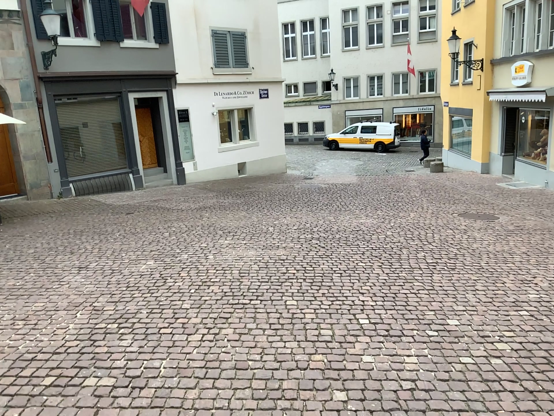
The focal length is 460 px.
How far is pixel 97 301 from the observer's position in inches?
171

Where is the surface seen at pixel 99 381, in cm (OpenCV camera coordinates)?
(-108, 108, 287)

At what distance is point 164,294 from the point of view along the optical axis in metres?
4.54

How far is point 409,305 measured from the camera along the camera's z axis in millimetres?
4250

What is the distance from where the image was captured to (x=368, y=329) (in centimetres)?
368

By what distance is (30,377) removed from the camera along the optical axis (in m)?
2.90

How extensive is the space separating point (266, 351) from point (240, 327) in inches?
18.9

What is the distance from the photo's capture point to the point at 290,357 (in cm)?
320

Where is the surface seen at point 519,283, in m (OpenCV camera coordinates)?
(2.60, 0.79, 4.85)

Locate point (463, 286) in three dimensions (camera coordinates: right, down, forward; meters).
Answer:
(2.00, 0.81, 4.83)

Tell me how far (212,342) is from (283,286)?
1533 mm

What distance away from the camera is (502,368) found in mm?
3053

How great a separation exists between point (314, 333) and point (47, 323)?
7.15 feet

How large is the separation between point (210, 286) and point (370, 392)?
2430 millimetres

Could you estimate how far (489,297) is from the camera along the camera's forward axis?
14.7 ft

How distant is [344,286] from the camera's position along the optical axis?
488cm
